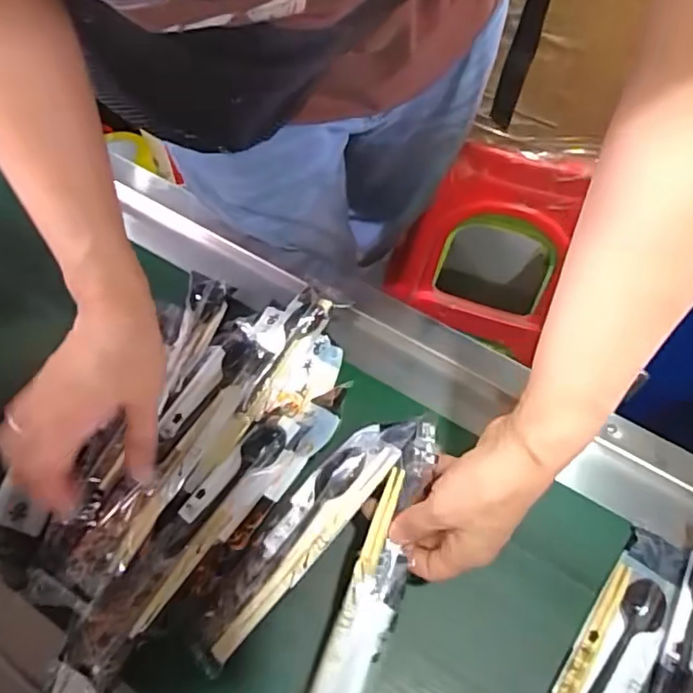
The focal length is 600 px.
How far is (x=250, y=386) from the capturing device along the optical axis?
49.3 centimetres

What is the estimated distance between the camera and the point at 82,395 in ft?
1.202

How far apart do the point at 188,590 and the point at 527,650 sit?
0.801 feet

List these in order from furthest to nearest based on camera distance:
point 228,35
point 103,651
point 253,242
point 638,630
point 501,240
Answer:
point 501,240
point 253,242
point 638,630
point 103,651
point 228,35

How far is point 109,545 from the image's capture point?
41.9cm

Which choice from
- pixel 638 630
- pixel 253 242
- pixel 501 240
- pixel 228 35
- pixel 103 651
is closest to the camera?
pixel 228 35

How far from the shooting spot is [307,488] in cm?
42.4

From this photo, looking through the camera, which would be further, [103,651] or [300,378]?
[300,378]

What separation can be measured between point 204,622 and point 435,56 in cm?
43.0

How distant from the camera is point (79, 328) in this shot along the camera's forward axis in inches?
14.99

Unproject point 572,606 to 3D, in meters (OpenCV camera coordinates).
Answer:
(0.165, 0.191, 0.446)

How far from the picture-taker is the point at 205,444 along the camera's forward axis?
1.522ft

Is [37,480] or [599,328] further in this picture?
[37,480]

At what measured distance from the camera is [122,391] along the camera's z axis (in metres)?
0.367

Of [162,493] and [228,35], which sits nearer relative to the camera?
[228,35]

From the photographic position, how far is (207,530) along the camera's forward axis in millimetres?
443

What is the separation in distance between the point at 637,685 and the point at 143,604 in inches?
13.57

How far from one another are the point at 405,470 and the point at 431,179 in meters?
0.463

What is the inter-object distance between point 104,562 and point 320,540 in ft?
0.502

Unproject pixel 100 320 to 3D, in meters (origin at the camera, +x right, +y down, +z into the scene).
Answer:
(-0.154, -0.016, 0.372)

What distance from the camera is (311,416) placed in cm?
49.4

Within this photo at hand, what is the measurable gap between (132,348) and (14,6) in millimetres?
195

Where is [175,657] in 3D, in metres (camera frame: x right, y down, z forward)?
(-0.119, 0.217, 0.418)
